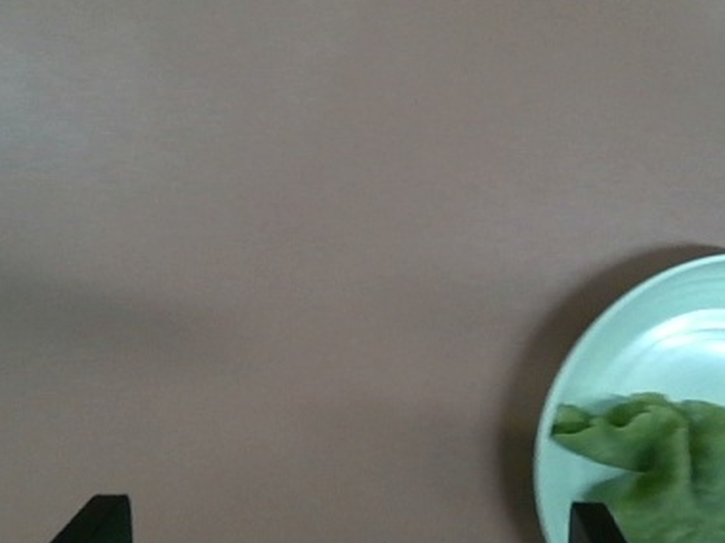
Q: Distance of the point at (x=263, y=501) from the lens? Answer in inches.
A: ~14.0 in
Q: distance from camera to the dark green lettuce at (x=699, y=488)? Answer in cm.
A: ~34.9 cm
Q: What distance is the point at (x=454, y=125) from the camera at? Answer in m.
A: ~0.346 m
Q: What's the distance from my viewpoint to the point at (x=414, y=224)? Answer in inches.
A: ~13.7 in
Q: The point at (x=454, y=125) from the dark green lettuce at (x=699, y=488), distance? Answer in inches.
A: ~8.3 in
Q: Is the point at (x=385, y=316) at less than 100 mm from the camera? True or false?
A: False
